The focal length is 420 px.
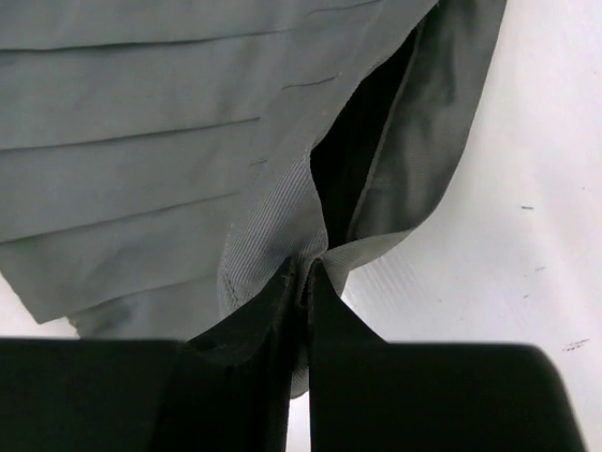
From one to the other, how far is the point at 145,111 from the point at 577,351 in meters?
0.35

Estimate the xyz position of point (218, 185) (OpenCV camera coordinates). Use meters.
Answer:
(-0.057, -0.028, 0.293)

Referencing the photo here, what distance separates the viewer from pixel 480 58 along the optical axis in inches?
9.17

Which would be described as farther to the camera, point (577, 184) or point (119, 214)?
point (119, 214)

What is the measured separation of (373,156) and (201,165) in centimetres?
11.8

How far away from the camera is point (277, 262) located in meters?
0.16

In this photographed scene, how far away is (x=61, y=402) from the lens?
3.2 centimetres

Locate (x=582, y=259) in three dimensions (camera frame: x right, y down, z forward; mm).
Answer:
(189, 23, 273)

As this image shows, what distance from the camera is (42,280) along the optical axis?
334mm

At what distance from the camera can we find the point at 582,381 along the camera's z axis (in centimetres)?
31.2

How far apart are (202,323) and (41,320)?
0.424 feet

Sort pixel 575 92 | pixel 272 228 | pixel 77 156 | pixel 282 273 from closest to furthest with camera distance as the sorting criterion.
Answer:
1. pixel 282 273
2. pixel 272 228
3. pixel 575 92
4. pixel 77 156

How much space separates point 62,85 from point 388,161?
0.22m

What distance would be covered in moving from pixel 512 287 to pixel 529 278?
0.042 feet

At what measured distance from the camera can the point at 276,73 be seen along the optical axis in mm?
249

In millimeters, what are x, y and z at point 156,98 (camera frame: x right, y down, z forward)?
(-92, -82, 270)

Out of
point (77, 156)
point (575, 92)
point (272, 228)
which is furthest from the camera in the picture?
point (77, 156)

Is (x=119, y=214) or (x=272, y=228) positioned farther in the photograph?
(x=119, y=214)

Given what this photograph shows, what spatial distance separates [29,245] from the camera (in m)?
0.33

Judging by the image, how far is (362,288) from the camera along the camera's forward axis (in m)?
0.31

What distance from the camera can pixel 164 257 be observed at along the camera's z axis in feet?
1.06

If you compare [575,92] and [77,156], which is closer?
[575,92]

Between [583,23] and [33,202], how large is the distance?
380mm
